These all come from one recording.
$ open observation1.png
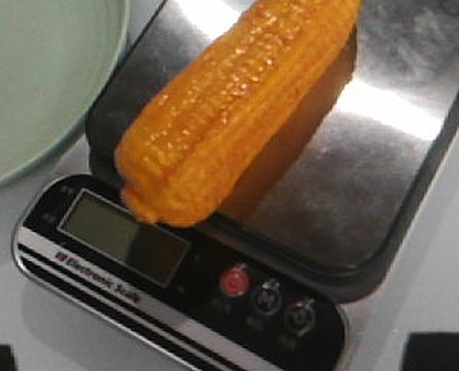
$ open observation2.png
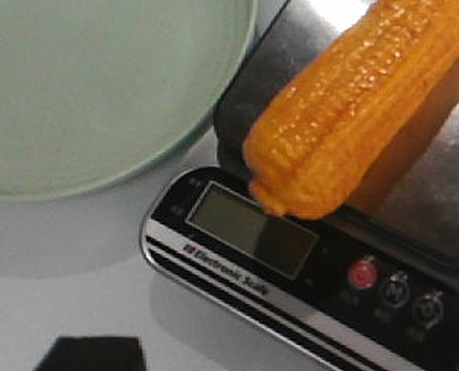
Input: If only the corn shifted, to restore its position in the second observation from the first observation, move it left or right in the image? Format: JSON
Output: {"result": "right"}
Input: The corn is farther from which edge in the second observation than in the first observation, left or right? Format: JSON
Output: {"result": "left"}
